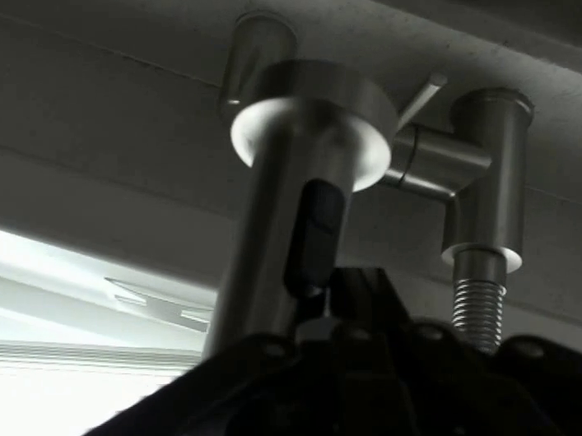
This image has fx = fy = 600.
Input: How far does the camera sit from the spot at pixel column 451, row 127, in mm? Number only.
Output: 450
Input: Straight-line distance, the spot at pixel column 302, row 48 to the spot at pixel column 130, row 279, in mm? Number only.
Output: 192
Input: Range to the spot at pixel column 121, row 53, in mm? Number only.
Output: 445
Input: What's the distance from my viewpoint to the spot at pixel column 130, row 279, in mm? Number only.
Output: 387
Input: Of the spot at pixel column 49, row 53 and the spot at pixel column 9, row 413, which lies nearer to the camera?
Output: spot at pixel column 9, row 413
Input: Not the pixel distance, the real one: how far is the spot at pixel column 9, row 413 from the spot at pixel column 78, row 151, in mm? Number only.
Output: 177
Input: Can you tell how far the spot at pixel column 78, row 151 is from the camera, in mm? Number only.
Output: 405
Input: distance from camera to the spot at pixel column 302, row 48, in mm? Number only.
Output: 412
